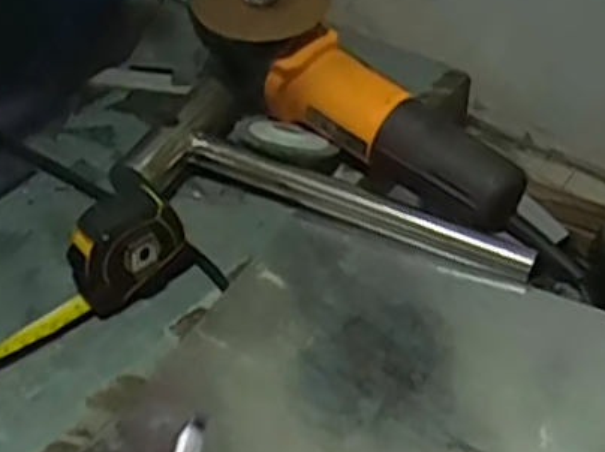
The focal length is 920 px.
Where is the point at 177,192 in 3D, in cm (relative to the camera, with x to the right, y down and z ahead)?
(-9.2, -2.5, 67.5)

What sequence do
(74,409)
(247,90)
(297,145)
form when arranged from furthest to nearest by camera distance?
(247,90), (297,145), (74,409)

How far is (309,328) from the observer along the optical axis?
22.63 inches

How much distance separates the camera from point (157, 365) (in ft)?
1.845

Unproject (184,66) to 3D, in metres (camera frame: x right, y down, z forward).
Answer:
(-0.123, -0.167, 0.967)

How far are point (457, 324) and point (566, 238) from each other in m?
0.741

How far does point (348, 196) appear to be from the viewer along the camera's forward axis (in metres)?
0.640

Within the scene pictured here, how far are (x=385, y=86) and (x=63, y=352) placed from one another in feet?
0.954

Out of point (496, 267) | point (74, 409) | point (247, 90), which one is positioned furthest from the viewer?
point (247, 90)

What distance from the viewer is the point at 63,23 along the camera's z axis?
75.5cm

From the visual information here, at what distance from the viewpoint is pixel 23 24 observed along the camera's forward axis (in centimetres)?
72.0

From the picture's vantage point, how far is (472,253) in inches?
24.00

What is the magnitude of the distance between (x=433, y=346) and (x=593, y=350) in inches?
3.76

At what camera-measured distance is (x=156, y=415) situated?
1.715ft

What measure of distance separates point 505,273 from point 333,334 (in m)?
0.124

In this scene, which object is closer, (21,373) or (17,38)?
(21,373)

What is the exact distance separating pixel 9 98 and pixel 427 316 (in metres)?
0.384

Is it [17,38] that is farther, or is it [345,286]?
[17,38]

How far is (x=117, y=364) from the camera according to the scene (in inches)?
22.24

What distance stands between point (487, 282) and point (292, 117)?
0.660 ft

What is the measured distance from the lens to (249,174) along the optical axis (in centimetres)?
66.8

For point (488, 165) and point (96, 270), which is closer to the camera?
point (96, 270)

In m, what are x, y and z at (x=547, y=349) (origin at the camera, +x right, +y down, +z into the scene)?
(0.148, 0.075, 0.555)
